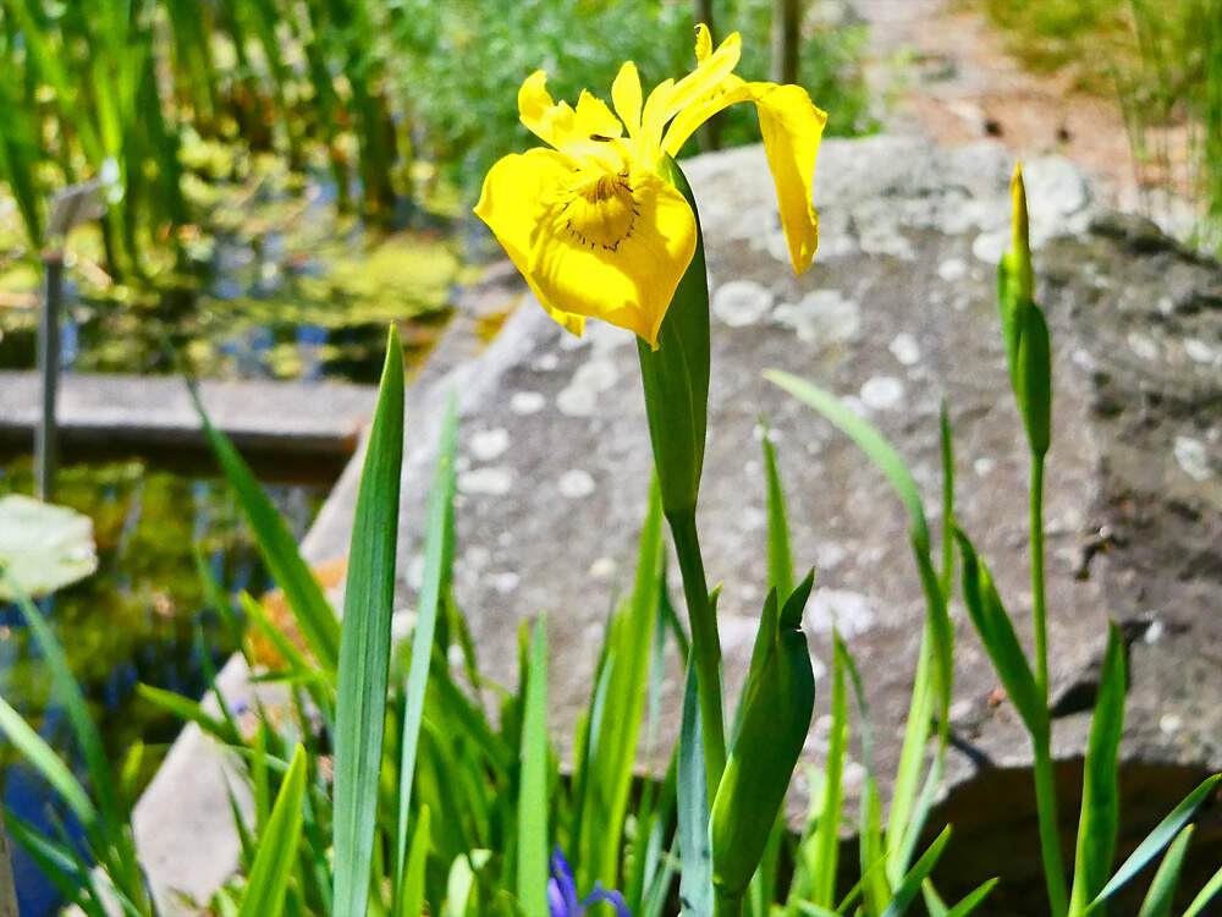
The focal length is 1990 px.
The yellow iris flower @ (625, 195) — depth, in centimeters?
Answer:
46.3cm
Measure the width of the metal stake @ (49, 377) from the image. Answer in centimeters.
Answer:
1.1cm
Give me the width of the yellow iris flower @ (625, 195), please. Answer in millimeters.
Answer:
79mm
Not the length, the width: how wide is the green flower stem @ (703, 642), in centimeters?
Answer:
0.7cm
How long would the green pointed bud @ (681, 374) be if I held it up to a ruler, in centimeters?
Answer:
8.5cm
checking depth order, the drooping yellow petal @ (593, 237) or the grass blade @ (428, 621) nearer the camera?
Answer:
the drooping yellow petal
